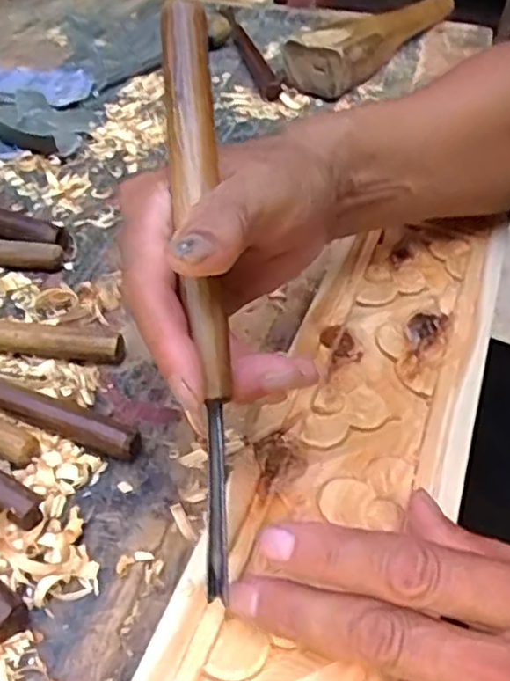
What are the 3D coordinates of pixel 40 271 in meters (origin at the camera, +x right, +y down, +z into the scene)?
(-0.141, -0.045, 0.444)

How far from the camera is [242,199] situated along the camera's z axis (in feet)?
0.803

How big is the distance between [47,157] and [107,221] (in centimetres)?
9.6

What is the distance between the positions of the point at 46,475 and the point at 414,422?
18.0cm

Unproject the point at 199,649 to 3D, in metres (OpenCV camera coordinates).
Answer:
(-0.020, 0.112, 0.243)

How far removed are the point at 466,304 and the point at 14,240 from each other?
291 mm

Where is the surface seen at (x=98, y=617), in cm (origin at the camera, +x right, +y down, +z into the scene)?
(-6.5, 11.5, 27.8)

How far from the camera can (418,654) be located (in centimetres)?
20.5

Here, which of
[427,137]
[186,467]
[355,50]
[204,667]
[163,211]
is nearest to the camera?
[204,667]

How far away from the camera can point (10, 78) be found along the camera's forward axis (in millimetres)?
641

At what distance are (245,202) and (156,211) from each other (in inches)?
1.58

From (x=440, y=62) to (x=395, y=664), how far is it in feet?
2.290

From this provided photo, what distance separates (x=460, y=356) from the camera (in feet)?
1.205

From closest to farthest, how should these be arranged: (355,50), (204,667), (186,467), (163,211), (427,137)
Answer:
1. (204,667)
2. (163,211)
3. (186,467)
4. (427,137)
5. (355,50)

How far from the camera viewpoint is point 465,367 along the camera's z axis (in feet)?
1.183

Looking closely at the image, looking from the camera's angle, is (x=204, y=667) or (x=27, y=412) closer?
(x=204, y=667)

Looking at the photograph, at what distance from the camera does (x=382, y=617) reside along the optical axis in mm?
215

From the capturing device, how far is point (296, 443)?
316 millimetres

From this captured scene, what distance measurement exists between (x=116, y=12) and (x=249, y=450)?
2.324ft

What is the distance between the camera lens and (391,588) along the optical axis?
210 mm

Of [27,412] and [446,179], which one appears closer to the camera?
[27,412]

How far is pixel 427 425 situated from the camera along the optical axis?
33.0 cm

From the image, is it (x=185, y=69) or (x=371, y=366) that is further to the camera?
(x=371, y=366)
